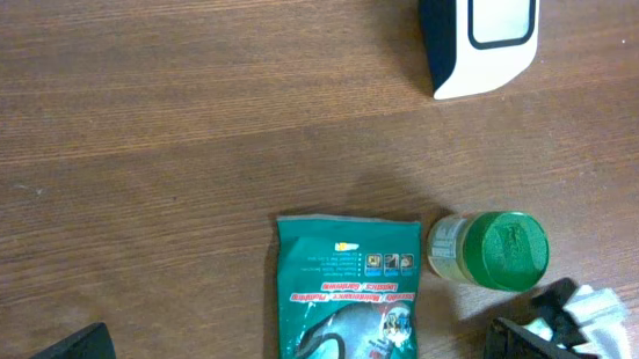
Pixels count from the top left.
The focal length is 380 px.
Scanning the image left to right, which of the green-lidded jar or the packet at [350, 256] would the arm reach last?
The green-lidded jar
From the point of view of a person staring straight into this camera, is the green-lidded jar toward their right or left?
Left
